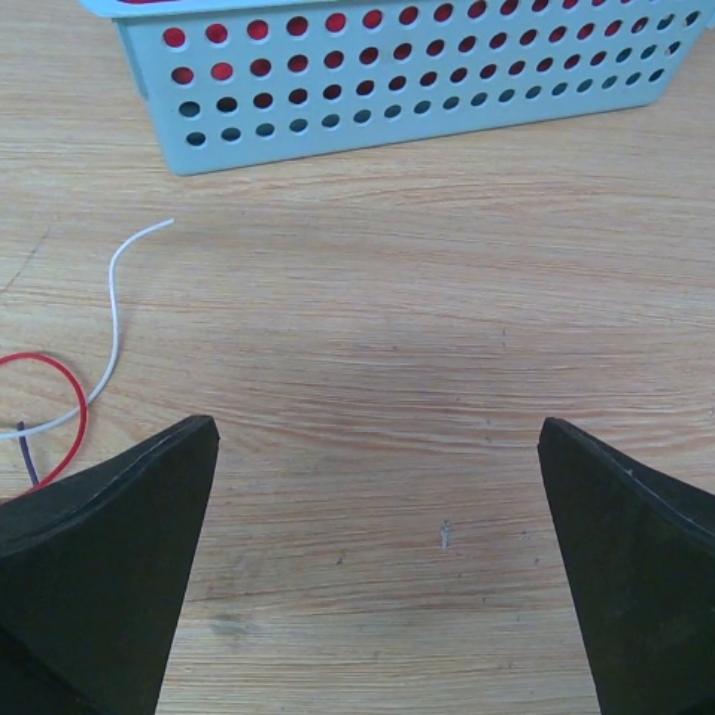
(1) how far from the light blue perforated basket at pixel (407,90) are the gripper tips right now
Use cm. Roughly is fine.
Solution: 18 centimetres
